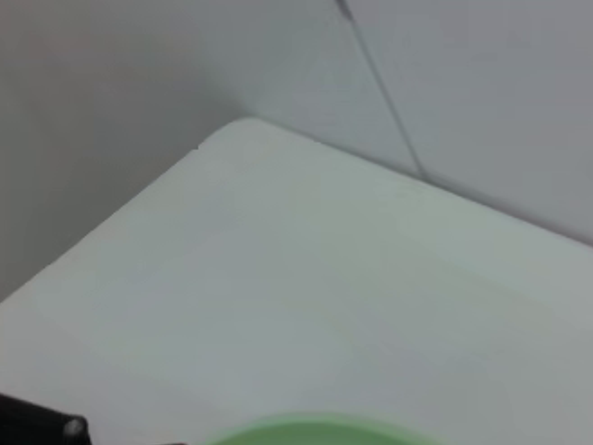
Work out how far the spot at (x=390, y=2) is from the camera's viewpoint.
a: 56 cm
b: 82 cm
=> a
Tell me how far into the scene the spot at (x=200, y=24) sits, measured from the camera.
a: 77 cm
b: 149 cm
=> a
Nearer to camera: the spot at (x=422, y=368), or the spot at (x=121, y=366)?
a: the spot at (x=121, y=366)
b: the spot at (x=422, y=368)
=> b
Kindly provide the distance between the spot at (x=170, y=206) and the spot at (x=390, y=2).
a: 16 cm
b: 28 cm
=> b
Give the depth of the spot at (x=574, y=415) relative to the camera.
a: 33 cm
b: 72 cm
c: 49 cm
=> c
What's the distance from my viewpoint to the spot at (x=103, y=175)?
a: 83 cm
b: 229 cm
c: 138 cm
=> c
